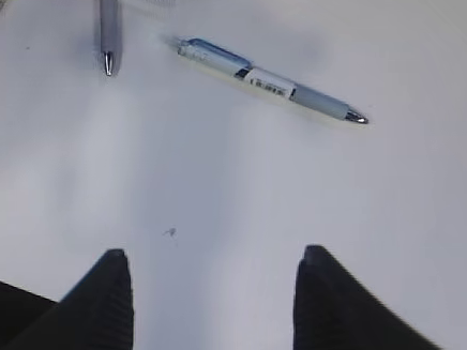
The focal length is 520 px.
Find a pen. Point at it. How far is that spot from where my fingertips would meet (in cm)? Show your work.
Where the fingertips would meet: pixel (209, 262), depth ≈ 12.1 cm
Pen: pixel (196, 49), depth ≈ 35.9 cm
Ahead = object depth - fingertip depth = 35.9 - 12.1 = 23.8 cm
Right of the fingertips ≈ -1.1 cm
Down from the fingertips ≈ -9.5 cm
Straight-line distance = √(ahead² + right² + down²) = √(23.8² + (-1.1)² + (-9.5)²) = 25.6 cm
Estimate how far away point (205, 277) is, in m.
0.362
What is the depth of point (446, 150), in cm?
35.9
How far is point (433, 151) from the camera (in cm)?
35.9
